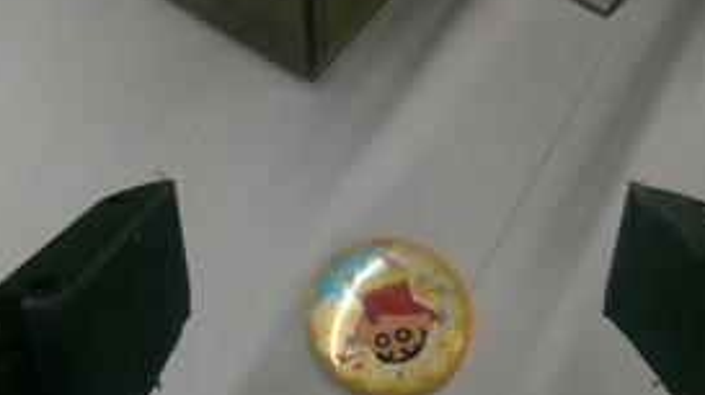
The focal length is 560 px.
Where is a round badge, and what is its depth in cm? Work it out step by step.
Location: (386, 311)
Opposite edges: (306, 317), (468, 317)
Apparent size = 468 - 306 = 162 px
Actual size ≈ 4.3 cm
Depth = focal length * actual size / apparent size = 560 * 4.3 / 162 = 14.9 cm
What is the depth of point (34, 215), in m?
0.16
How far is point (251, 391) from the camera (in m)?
0.14
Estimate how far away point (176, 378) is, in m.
0.15
